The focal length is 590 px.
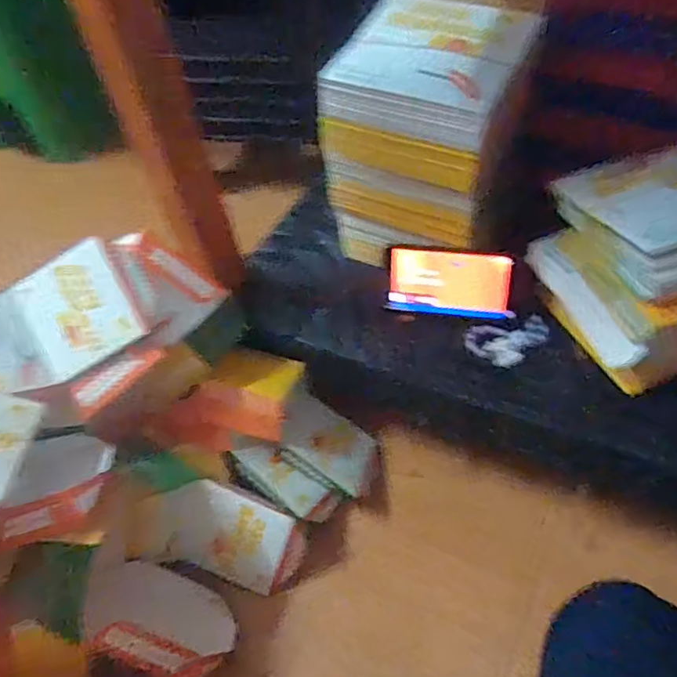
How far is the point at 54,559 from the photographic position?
22.33 inches

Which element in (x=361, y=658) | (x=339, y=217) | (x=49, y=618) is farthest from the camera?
(x=339, y=217)

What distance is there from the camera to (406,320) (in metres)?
0.688

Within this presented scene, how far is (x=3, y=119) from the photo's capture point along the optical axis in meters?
1.211

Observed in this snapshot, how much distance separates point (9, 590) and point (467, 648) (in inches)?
17.39

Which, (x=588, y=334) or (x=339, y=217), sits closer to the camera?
(x=588, y=334)

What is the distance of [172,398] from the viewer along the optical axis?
632mm

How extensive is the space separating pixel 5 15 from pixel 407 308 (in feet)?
3.130

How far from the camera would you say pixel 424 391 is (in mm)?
610

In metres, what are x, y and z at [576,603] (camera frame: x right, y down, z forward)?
(0.224, 0.250, 0.529)

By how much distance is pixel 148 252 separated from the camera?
0.669 m

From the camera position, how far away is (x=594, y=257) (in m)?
0.551

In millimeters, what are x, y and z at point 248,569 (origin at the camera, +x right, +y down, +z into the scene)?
(-96, 251, 638)

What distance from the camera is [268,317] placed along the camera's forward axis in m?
0.699

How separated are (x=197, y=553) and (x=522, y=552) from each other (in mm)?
357

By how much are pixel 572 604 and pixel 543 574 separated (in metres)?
0.084

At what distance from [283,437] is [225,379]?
92mm

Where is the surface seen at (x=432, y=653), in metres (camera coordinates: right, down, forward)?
(0.100, 0.330, 0.599)

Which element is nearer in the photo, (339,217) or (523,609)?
(523,609)

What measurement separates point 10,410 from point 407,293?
0.413m

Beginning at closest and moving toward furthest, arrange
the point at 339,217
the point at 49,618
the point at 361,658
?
the point at 49,618
the point at 361,658
the point at 339,217

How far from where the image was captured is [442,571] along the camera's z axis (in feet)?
2.107

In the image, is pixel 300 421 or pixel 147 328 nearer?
pixel 147 328
